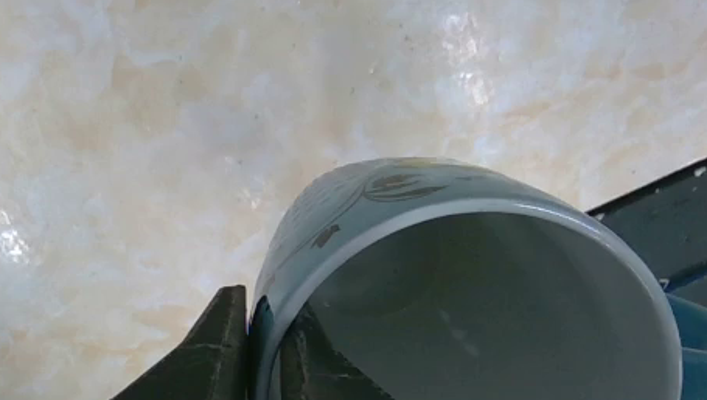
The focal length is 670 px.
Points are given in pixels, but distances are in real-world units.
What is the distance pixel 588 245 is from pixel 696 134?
240 mm

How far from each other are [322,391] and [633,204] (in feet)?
0.98

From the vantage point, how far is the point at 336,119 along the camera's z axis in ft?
0.95

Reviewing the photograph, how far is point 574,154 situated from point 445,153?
65 millimetres

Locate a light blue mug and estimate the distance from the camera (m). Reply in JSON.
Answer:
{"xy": [477, 302], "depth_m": 0.181}

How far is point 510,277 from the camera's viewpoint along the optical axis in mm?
174

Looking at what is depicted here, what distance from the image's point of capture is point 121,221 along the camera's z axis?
279 mm

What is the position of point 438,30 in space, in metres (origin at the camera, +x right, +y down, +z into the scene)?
(0.034, -0.070, 0.288)

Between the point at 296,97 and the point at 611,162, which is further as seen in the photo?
the point at 611,162

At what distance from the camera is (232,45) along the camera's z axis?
265 millimetres

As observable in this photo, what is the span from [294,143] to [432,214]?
177 millimetres

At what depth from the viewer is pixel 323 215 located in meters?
0.14

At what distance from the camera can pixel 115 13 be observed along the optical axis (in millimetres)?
246

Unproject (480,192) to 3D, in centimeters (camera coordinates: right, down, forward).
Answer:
(2.2, -0.1, 12.4)

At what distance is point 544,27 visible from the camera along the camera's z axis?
0.30 m

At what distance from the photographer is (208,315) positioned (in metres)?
0.12

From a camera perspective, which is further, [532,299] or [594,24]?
[594,24]

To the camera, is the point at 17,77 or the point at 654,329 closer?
the point at 654,329
